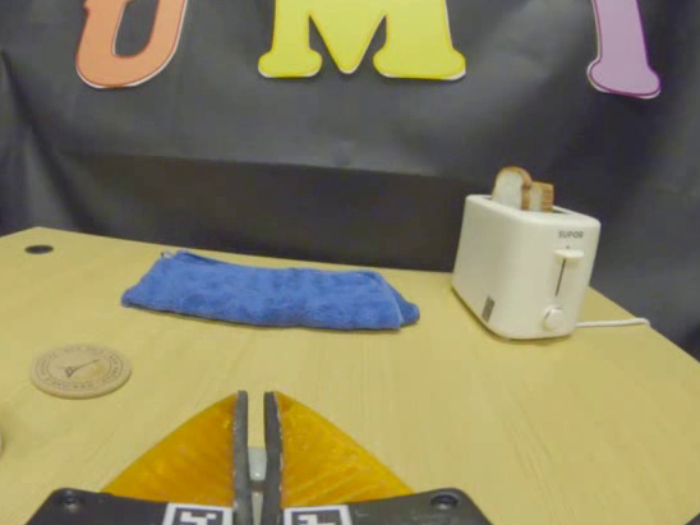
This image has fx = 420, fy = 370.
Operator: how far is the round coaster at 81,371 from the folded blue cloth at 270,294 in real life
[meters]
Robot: 0.250m.
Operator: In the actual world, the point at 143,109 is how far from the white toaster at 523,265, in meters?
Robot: 0.732m.
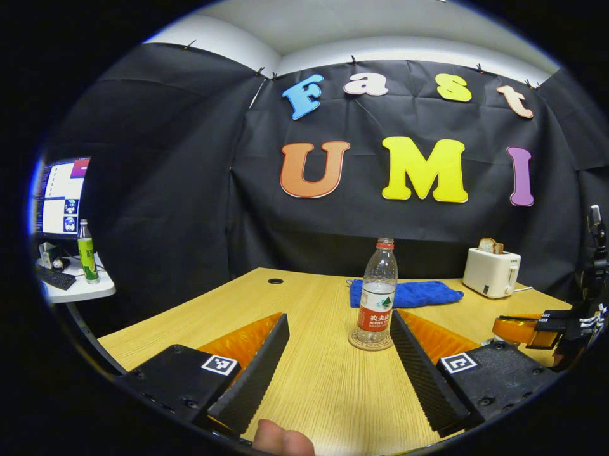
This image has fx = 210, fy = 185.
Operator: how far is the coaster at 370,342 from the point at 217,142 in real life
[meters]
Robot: 1.019m.
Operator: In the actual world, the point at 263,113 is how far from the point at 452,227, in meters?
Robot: 1.110m.
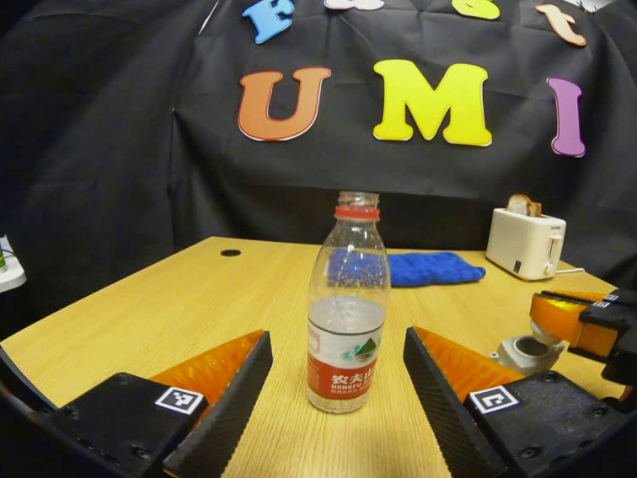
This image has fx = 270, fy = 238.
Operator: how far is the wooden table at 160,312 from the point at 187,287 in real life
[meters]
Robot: 0.099m.
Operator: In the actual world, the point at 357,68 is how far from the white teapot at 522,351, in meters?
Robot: 0.861m.
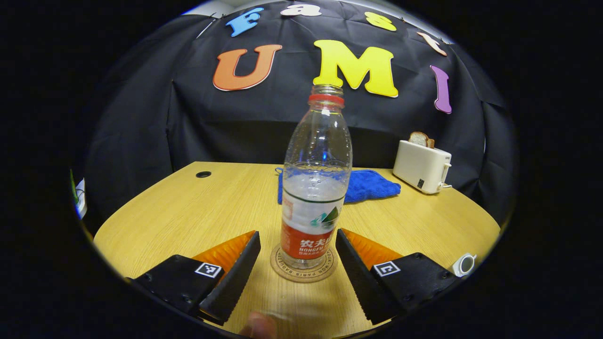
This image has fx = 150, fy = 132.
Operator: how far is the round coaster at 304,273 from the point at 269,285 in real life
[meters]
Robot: 0.044m.
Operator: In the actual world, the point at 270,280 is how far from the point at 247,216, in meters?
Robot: 0.141m.
